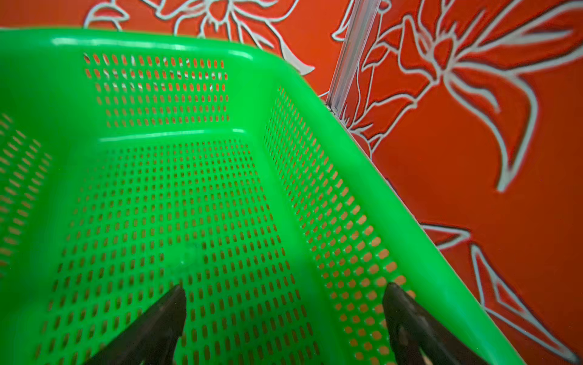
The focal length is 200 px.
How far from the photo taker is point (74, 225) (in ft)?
0.69

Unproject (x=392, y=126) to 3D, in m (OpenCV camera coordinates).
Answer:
(0.183, -0.082, 0.347)

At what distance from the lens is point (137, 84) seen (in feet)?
0.83

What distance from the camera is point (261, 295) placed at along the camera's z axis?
0.21 meters

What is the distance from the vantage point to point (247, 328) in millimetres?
189

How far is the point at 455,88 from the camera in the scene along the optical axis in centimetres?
25.0

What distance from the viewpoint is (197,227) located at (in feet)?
0.76

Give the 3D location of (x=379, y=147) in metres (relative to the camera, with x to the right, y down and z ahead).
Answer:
(0.176, -0.052, 0.380)

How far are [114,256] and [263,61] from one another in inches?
10.43

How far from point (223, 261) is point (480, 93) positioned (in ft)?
1.08

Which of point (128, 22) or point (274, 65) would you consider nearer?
point (274, 65)

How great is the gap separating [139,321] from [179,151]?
9.93 inches

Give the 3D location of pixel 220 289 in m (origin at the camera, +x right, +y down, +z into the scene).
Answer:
(-0.064, 0.103, 0.203)

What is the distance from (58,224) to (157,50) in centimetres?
20.1

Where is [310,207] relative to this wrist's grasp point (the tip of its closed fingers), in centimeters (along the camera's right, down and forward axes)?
(2.7, -2.0, 13.3)

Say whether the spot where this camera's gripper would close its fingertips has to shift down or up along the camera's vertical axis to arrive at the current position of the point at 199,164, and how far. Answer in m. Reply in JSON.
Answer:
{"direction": "up", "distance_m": 0.068}

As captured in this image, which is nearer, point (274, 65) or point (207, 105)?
point (274, 65)

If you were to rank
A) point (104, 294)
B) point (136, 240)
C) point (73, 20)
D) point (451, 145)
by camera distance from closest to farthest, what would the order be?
point (104, 294)
point (136, 240)
point (451, 145)
point (73, 20)

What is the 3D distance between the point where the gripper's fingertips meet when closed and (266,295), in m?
0.13

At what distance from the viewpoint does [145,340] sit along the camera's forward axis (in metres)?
0.07

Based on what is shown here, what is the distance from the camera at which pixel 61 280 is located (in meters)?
0.18

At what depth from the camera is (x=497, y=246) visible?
0.22m

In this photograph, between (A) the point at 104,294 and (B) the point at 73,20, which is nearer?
(A) the point at 104,294

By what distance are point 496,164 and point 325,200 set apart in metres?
0.19

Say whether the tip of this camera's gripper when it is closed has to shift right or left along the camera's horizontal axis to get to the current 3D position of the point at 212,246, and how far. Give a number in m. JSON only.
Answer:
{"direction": "left", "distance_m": 0.081}

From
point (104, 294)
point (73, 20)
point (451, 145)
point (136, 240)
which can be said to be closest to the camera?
point (104, 294)

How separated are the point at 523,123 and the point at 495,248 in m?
0.12
